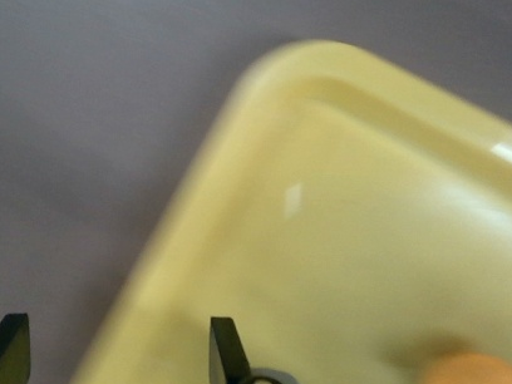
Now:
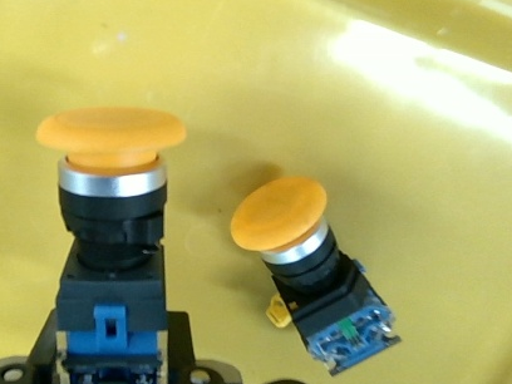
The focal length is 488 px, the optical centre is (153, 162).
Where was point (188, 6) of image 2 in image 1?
[417, 198]
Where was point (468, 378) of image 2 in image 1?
out of view
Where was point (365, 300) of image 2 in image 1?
out of view
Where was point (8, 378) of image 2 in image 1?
on the gripper
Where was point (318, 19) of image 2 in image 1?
out of view
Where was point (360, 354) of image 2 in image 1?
out of view
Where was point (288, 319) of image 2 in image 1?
out of view
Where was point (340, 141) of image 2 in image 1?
out of view
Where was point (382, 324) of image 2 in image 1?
out of view
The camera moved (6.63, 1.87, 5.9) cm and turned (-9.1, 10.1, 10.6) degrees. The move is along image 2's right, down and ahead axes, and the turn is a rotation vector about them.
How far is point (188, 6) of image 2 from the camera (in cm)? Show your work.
Match in image 1: (417, 198)
Lens distortion: small
With the camera's turn undone = (417, 198) rotated by (9.1, -10.1, -10.6) degrees = (311, 82)
Disparity in x = 311 - 188 = 123 px
Pixels from centre = 311 - 153 = 158 px
Depth = (focal length * move right - pixels from centre * move ahead) / disparity = (488 * 6.63 - 158 * 5.9) / 123 = (3235.44 - 932.2) / 123 = 2303.24 / 123 = 18.7 cm
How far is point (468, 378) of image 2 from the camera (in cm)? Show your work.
Match in image 1: out of view, so can't triangulate
Depth by eye ~ 23.9 cm
